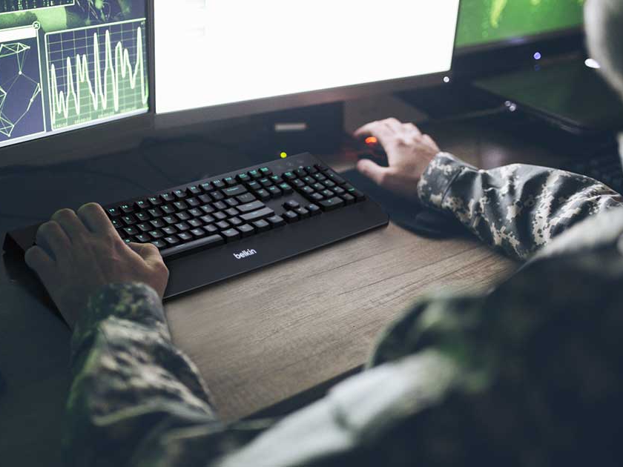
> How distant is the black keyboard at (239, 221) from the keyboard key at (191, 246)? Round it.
around 3 in
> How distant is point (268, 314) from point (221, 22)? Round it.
around 15 in
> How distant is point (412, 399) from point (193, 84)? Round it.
around 25 in
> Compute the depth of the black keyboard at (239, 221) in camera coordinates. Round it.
around 42 in
